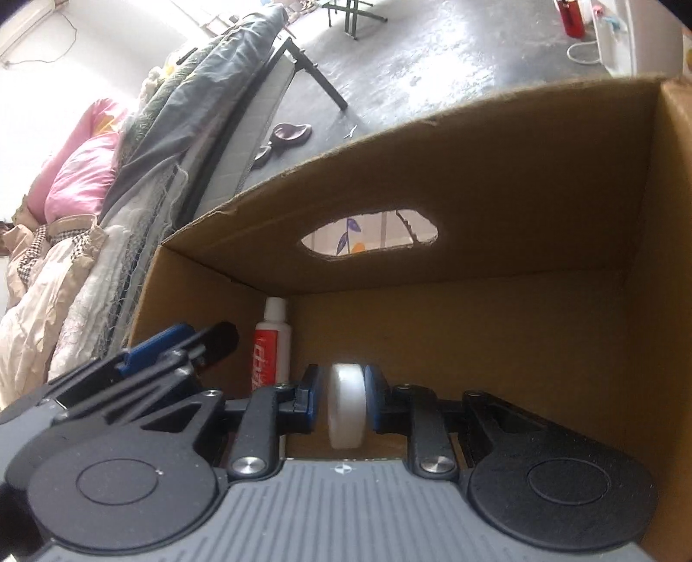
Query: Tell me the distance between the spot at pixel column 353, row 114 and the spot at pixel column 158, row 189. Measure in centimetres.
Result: About 81.1 cm.
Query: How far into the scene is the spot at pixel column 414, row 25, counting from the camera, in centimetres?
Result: About 110.5 cm.
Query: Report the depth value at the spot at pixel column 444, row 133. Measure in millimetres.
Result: About 85 mm.
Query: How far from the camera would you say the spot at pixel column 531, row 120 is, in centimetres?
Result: About 7.0 cm.
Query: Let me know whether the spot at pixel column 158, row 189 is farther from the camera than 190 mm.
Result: Yes.
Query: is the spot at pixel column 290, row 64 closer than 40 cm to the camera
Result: No.
